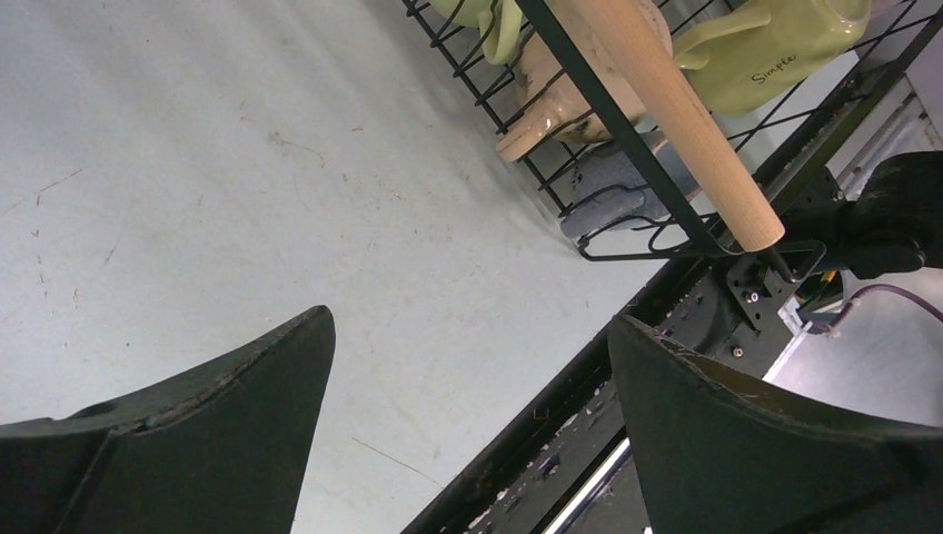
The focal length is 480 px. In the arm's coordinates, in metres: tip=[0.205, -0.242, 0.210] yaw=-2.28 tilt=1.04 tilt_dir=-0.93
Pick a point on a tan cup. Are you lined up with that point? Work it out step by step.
Tan cup: pixel (558, 116)
Where the gripper would land if it went straight down: (371, 327)
Gap right in the picture ≈ 0.103 m
Gap up in the picture ≈ 0.135 m
Picture right, in the arm's axes = (cos(yaw), sin(yaw)) = (cos(-2.28), sin(-2.28)) = (-0.651, -0.759)
Picture up, in the arm's axes = (-sin(yaw), cos(yaw)) = (0.759, -0.651)
Move = gap right · picture right + gap up · picture up = 0.103 · (-0.651, -0.759) + 0.135 · (0.759, -0.651) = (0.035, -0.166) m
Target = tip + move = (0.205, -0.242) + (0.035, -0.166) = (0.240, -0.408) m
Length of the move = √(0.035² + (-0.166)²) = 0.170 m
Lined up (within 0.02 m)? 0.170 ≥ 0.02, so no
